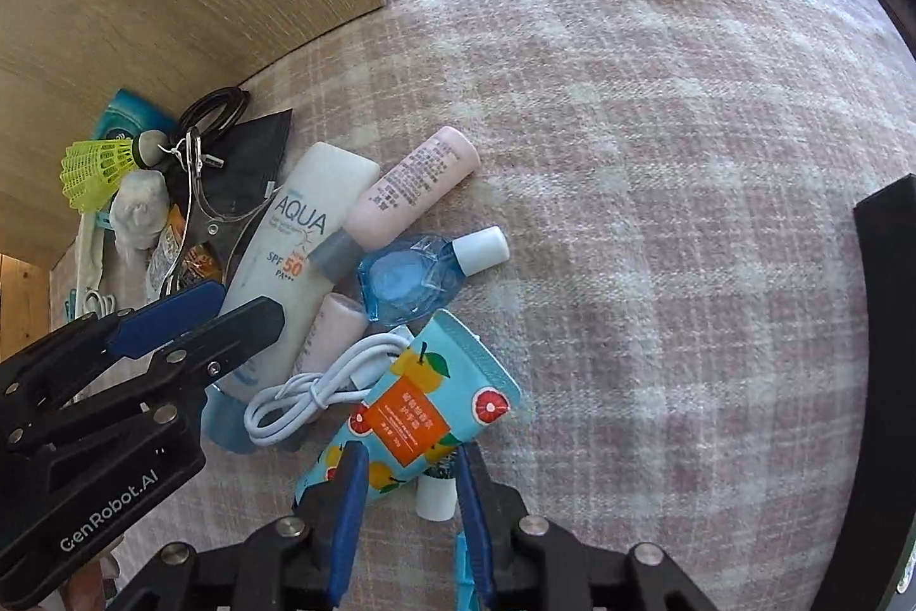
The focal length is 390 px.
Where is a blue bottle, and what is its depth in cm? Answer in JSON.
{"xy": [416, 278], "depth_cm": 13.4}
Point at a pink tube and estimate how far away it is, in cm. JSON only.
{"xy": [410, 182], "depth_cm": 12.5}
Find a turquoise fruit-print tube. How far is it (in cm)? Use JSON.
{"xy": [410, 416], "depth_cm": 12.4}
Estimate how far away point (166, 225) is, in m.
0.179
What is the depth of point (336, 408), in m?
0.165
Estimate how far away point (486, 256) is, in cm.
12.8
